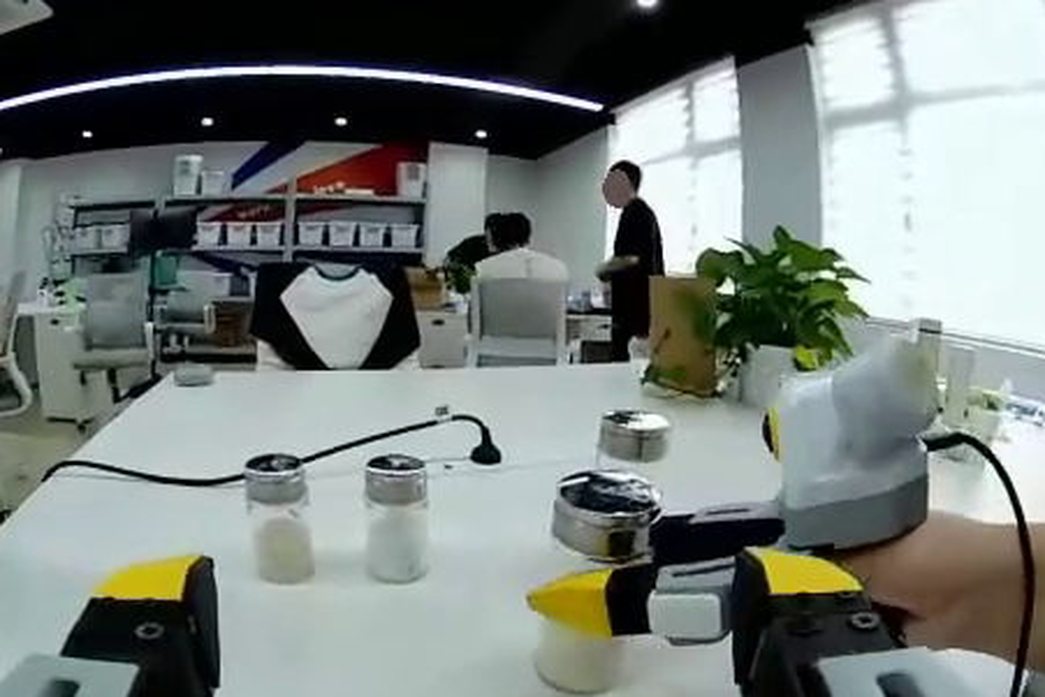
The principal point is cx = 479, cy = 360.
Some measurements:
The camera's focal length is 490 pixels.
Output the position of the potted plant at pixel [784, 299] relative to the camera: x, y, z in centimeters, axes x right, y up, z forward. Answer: (54.7, 8.5, 75.4)
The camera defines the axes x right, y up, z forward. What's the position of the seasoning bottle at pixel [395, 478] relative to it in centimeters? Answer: (-5.7, -8.7, 31.2)
